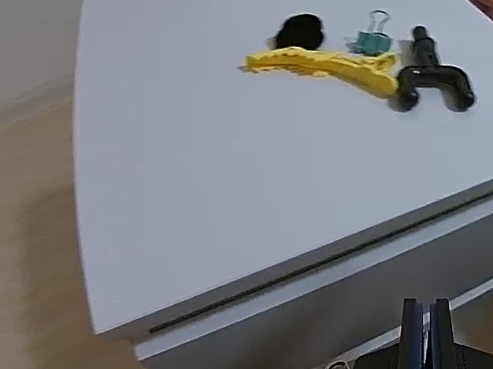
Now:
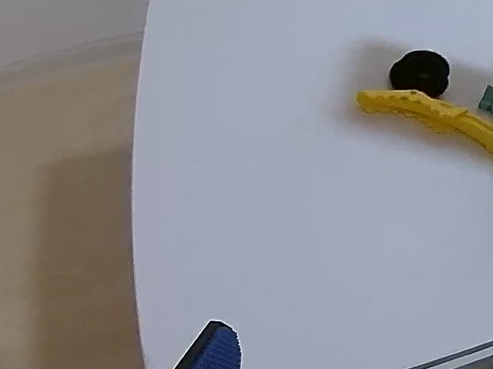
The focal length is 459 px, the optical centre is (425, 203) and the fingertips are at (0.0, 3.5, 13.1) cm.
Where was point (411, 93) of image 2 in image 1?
[290, 49]
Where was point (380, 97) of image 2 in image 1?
[264, 57]
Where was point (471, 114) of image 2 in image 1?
[341, 56]
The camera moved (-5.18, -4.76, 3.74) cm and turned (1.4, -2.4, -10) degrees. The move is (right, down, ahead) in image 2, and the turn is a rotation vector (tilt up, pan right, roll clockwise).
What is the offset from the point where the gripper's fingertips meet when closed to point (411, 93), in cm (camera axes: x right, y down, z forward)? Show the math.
In image 1: (290, 49)
Lens distortion: too large to triangulate
Estimated depth ≈ 26.3 cm
Right of the camera = (x - centre x) * depth / focal length = (411 - 425) * 26.3 / 459 = -0.8 cm
Down from the camera = (y - centre y) * depth / focal length = (93 - 203) * 26.3 / 459 = -6.3 cm
Offset = (right, down, depth) - fingertips = (-0.8, -6.3, 26.3) - (0.0, 3.5, 13.1) = (-0.8, -9.8, 13.2) cm
Would the fingertips close on that exact spot? no
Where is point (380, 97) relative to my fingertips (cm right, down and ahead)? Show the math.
In image 1: (264, 57)
Lens distortion: too large to triangulate
Estimated depth ≈ 25.9 cm
Right of the camera = (x - centre x) * depth / focal length = (380 - 425) * 25.9 / 459 = -2.5 cm
Down from the camera = (y - centre y) * depth / focal length = (97 - 203) * 25.9 / 459 = -6.0 cm
Offset = (right, down, depth) - fingertips = (-2.5, -6.0, 25.9) - (0.0, 3.5, 13.1) = (-2.5, -9.5, 12.8) cm
Would the fingertips close on that exact spot? no
